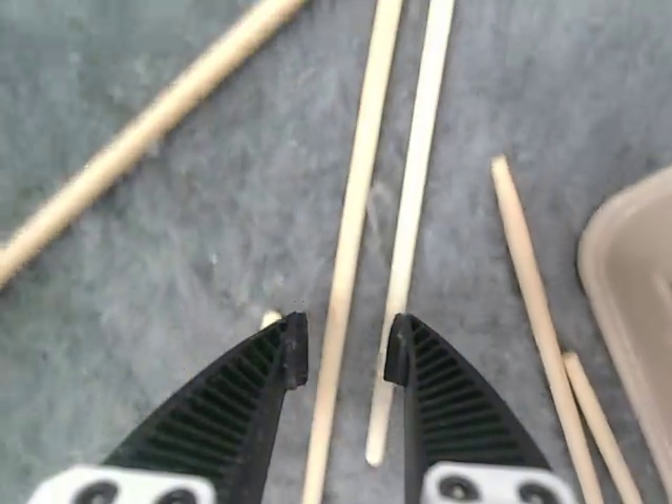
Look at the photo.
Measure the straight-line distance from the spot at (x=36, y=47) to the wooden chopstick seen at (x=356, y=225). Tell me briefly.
Close to 3.3 inches.
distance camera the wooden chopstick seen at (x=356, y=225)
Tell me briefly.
4.9 inches or so.
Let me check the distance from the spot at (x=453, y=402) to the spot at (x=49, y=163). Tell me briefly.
Straight line: 4.2 inches.
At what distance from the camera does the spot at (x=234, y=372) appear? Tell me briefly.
About 4.1 inches.
